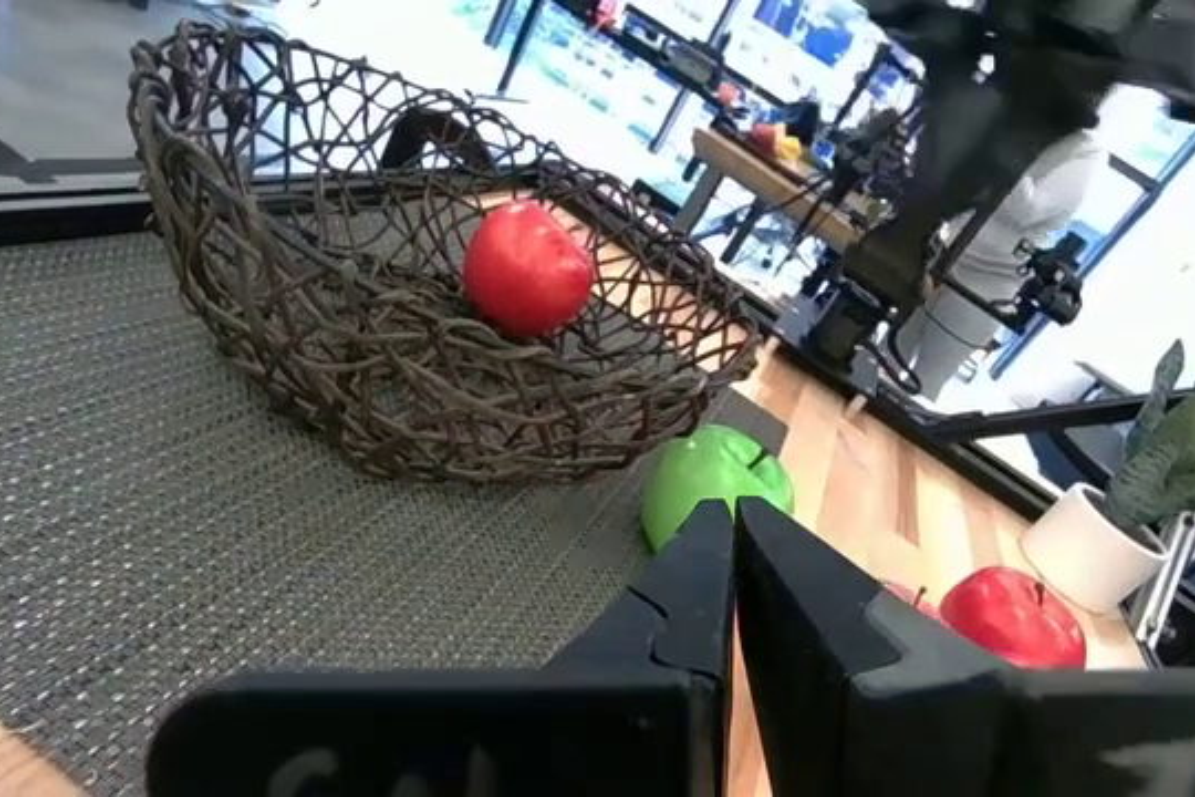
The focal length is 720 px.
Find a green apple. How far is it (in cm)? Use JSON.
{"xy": [713, 463], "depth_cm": 35.8}
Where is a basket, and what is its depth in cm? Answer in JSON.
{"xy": [330, 169], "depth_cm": 48.9}
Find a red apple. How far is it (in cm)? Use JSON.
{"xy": [1003, 612], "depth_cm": 40.1}
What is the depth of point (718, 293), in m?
0.46
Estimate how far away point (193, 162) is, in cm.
23.3
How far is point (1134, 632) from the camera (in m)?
0.64
